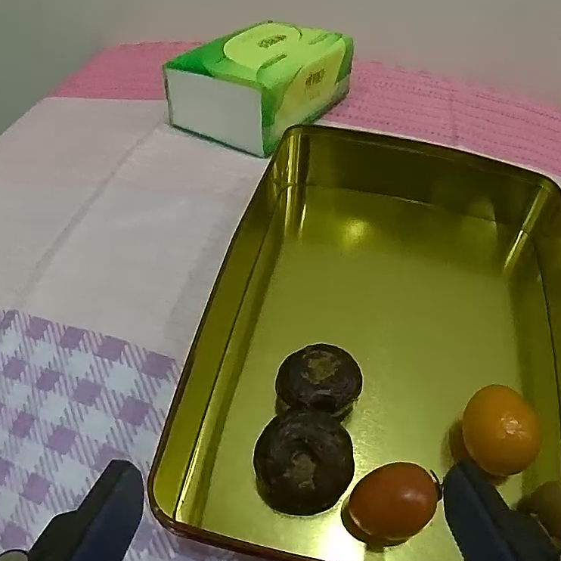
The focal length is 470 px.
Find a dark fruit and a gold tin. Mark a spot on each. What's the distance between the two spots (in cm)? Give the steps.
Dark fruit: pixel (303, 450), depth ≈ 17.6 cm
Gold tin: pixel (441, 263), depth ≈ 26.7 cm
Difference across the image ≈ 12.3 cm
Depth difference = 26.7 − 17.6 = 9.1 cm
Total distance = √(difference across the image² + depth difference²) = √(12.3² + 9.1²) = 15.3 cm
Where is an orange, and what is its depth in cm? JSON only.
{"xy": [500, 430], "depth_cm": 18.0}
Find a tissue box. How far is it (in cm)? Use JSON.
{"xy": [240, 89], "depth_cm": 28.4}
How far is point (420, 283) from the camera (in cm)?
25.8
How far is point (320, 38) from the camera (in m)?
0.321
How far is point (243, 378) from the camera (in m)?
0.221
